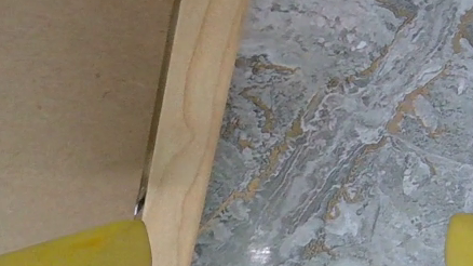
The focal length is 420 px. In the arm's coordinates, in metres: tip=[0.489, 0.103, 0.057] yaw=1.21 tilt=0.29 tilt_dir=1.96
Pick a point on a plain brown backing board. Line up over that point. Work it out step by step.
Plain brown backing board: at (57, 34)
Spot straight below the gripper: (269, 164)
Error right in the image ≈ -0.050 m
Error up in the image ≈ 0.044 m
Image right, in the arm's axes = (cos(yaw), sin(yaw)) = (cos(1.21), sin(1.21)) = (0.353, 0.936)
Image up, in the arm's axes = (-sin(yaw), cos(yaw)) = (-0.936, 0.353)
Move = error right × image right + error up × image up = -0.050 × (0.353, 0.936) + 0.044 × (-0.936, 0.353) = (-0.059, -0.031) m
Target = tip + move = (0.489, 0.103) + (-0.059, -0.031) = (0.430, 0.072) m
Distance to move = √((-0.059)² + (-0.031)²) = 0.067 m
Lined up before moving (within 0.02 m)? 0.067 ≥ 0.02, so no
